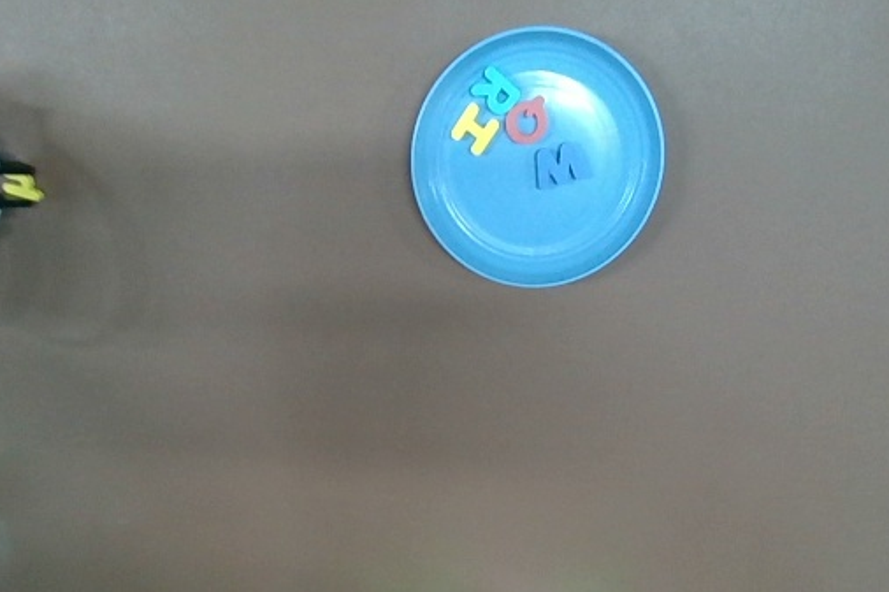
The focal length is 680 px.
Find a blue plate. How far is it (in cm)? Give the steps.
Position in the image: (538, 146)
Edge pixels: (537, 27), (537, 287)
Size in the image = 287 - 27 = 260 px
True size: about 19.6 cm
Distance = focal length * true size / size in the image = 680 * 19.6 / 260 = 51.3 cm
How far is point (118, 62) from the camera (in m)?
0.572
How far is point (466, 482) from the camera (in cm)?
69.2
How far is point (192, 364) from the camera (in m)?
0.685
